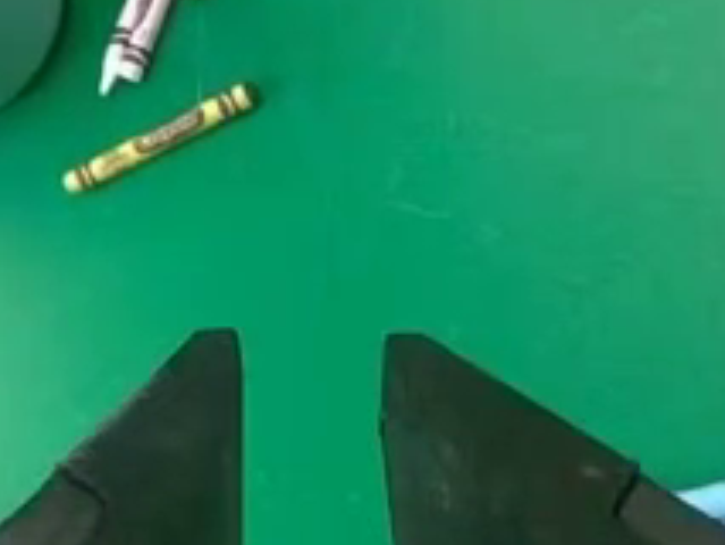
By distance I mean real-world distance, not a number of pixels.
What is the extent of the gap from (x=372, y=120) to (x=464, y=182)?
0.038 m

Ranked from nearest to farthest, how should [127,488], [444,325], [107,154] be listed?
[127,488] → [444,325] → [107,154]

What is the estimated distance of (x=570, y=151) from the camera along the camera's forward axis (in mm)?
336

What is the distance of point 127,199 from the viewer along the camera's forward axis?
0.388 meters

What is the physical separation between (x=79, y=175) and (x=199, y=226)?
2.07 inches

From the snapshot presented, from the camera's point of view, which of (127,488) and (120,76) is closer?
(127,488)

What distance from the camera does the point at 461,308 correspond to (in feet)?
1.108

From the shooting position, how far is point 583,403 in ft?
1.050

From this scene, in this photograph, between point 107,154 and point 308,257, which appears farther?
point 107,154

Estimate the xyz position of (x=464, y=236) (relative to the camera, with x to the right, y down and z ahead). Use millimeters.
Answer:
(30, -11, 342)

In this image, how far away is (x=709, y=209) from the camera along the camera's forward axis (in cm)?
31.9

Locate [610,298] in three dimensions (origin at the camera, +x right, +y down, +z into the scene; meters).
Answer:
(0.068, 0.006, 0.323)

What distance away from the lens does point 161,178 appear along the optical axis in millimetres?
385

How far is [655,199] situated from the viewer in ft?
1.066

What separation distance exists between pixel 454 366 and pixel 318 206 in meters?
0.265

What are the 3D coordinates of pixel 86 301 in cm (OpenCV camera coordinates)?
(-9.9, 1.0, 38.6)

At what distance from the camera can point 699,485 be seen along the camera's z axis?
306 mm

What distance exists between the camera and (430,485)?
8.9cm

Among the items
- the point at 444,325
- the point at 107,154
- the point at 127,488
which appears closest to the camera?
the point at 127,488

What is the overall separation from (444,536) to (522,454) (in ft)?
0.034
